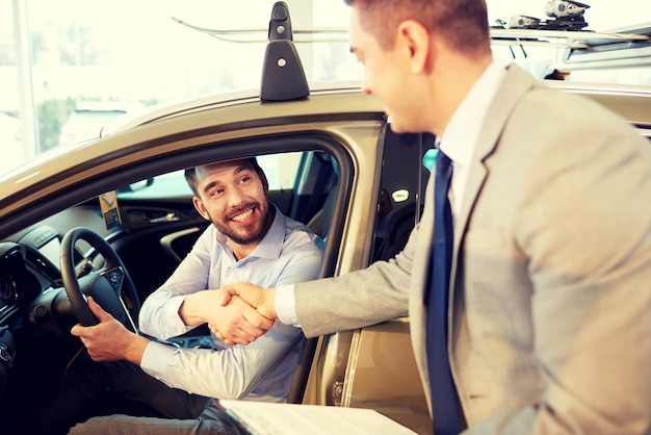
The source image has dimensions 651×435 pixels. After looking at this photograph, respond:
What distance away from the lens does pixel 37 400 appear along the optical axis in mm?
1888

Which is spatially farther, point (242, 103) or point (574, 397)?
point (242, 103)

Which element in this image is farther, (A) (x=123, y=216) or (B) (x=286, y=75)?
(A) (x=123, y=216)

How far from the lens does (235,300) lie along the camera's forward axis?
5.03ft

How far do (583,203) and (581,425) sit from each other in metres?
0.27

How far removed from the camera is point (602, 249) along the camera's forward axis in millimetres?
780

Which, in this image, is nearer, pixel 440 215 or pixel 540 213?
pixel 540 213

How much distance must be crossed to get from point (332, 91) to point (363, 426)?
0.78 metres

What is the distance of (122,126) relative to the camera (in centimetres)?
163

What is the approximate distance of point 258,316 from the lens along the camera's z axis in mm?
1497

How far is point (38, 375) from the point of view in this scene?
1924mm

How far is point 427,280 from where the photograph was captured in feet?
3.49

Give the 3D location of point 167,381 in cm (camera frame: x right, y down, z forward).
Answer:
(-40, 42, 170)

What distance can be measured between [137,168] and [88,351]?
0.59m

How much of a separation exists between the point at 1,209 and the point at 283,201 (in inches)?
62.9

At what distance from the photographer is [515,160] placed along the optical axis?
881 mm

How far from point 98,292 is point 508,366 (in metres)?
1.34

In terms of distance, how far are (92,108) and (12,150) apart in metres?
0.86

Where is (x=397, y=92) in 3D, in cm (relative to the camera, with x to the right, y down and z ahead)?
(11, -19, 102)

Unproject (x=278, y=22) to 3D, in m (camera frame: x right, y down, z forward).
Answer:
(-0.11, -0.46, 1.57)

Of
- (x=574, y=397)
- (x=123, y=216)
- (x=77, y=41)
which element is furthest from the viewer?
(x=77, y=41)

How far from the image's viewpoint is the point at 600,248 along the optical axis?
30.7 inches

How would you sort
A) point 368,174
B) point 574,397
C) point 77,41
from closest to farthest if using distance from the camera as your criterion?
point 574,397 → point 368,174 → point 77,41
